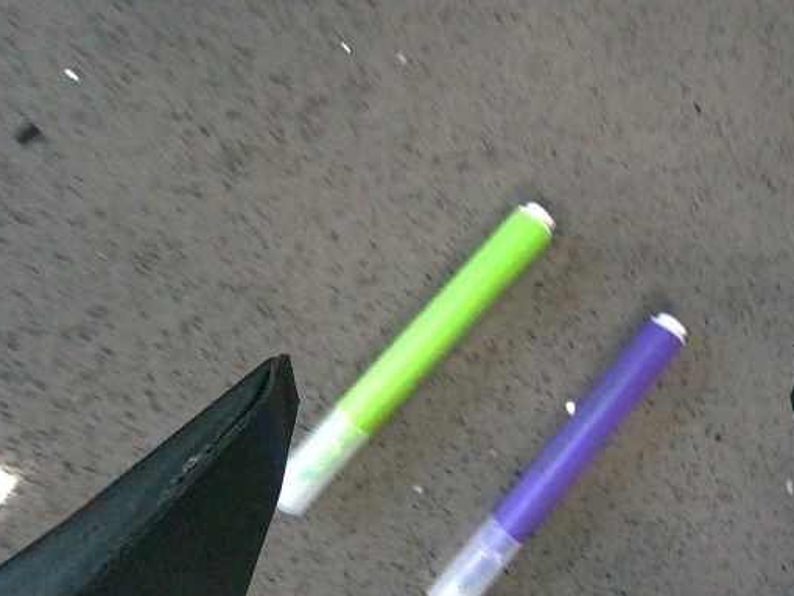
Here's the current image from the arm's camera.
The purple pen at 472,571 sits 6 in from the gripper's fingertips.
